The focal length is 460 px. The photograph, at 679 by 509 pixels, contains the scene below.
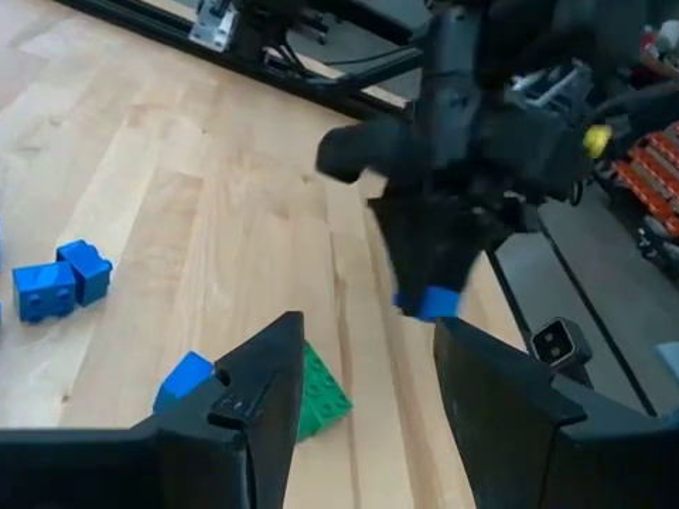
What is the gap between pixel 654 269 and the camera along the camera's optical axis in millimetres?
3073

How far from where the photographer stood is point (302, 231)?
0.481 metres

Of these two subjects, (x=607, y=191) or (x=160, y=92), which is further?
(x=607, y=191)

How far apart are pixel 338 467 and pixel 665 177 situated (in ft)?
12.551

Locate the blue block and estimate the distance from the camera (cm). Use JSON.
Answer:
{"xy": [436, 300], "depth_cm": 31.4}

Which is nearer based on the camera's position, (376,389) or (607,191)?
(376,389)

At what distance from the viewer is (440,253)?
0.306m

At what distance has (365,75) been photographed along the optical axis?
0.715 metres

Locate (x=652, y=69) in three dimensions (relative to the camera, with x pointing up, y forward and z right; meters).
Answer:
(1.308, 3.295, 2.219)

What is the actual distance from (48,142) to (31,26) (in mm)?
224

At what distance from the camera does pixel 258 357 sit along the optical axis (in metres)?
0.078

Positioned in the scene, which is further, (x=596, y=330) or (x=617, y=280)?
(x=617, y=280)

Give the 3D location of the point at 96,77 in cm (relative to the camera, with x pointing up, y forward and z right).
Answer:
(20.2, 51.1, -27.6)

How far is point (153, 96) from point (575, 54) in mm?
454

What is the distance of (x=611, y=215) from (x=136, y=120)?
375.0cm

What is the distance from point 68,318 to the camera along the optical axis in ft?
0.996

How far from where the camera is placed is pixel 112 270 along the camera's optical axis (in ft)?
1.132

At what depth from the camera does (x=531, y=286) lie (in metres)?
2.234
